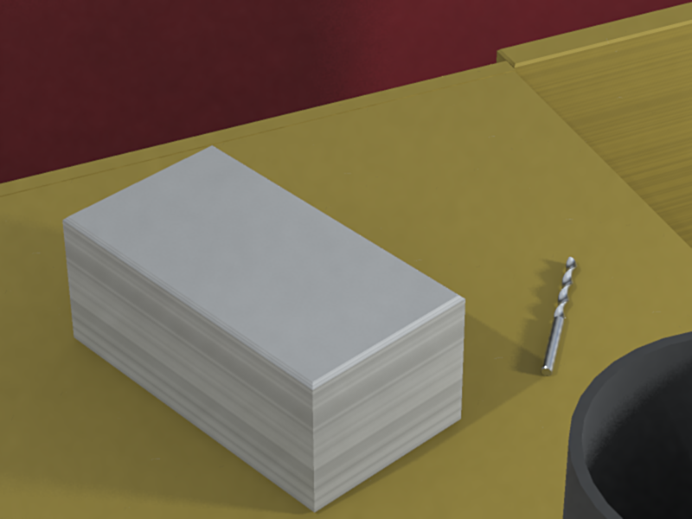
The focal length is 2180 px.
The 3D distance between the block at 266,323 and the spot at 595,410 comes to 13.2 cm.
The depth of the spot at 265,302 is 63.2 cm.
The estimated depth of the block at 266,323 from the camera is 62.3 cm.
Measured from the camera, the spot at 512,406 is 66.9 cm away.
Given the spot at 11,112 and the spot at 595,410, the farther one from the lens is the spot at 11,112.
